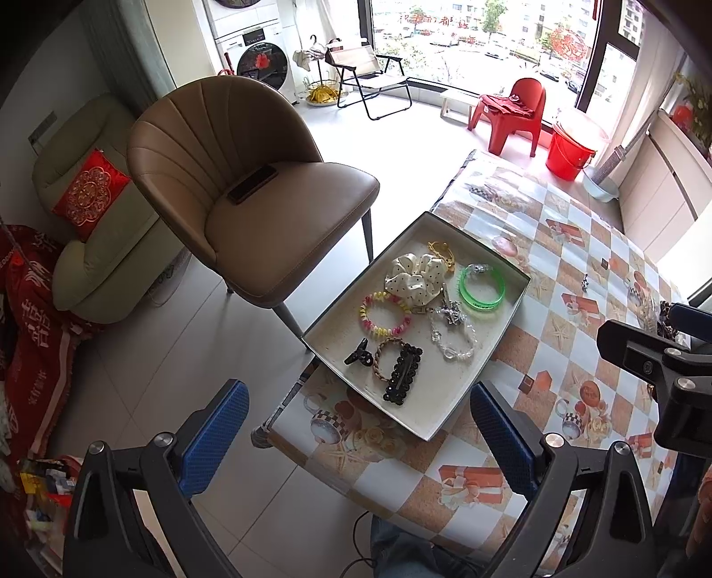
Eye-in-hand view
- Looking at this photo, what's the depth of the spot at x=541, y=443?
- Roughly 65 millimetres from the viewpoint.
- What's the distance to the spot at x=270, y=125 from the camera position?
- 680 millimetres.
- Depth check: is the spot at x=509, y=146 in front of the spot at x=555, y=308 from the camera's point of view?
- no
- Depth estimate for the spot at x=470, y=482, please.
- It's roughly 279 millimetres from the lens.
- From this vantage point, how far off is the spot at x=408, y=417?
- It's 329 millimetres away.
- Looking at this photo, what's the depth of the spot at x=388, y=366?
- It's about 360 millimetres away.
